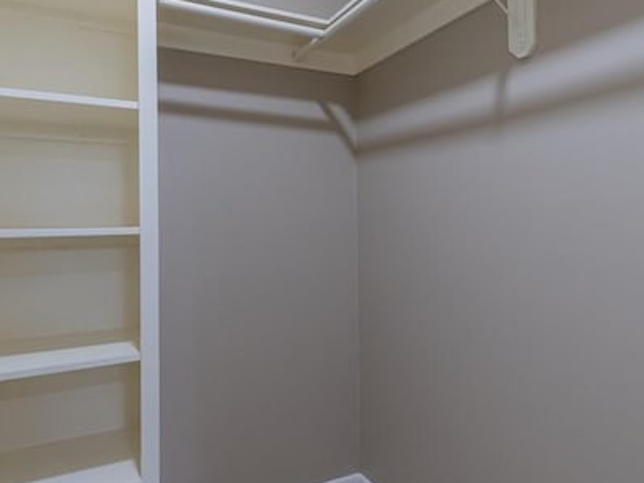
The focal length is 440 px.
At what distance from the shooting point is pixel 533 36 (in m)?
1.20

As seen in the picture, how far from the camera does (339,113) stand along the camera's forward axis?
6.68ft

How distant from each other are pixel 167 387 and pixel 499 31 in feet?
5.66

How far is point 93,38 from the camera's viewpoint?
1.50 m

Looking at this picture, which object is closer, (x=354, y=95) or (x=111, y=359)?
(x=111, y=359)

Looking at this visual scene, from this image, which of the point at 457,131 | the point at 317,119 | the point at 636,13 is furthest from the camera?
the point at 317,119

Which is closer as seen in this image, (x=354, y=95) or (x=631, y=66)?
(x=631, y=66)

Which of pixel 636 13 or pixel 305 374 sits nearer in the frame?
pixel 636 13

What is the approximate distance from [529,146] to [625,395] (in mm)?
691

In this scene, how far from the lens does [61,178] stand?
1500 millimetres

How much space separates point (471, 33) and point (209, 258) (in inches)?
50.6

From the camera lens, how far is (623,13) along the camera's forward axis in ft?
3.30

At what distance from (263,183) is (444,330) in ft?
3.09

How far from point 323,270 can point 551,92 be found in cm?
120

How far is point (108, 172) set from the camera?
1561 mm

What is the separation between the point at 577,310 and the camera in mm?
1171

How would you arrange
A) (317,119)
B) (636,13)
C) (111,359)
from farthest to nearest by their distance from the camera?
(317,119), (111,359), (636,13)

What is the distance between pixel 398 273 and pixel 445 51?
34.7 inches

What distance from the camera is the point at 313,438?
81.9 inches

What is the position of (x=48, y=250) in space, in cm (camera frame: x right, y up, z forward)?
(-91, -2, 151)

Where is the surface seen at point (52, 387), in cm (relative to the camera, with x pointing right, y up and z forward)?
(-89, -48, 154)

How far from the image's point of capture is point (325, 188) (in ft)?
6.66

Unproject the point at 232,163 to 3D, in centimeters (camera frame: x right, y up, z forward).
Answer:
(-37, 33, 183)
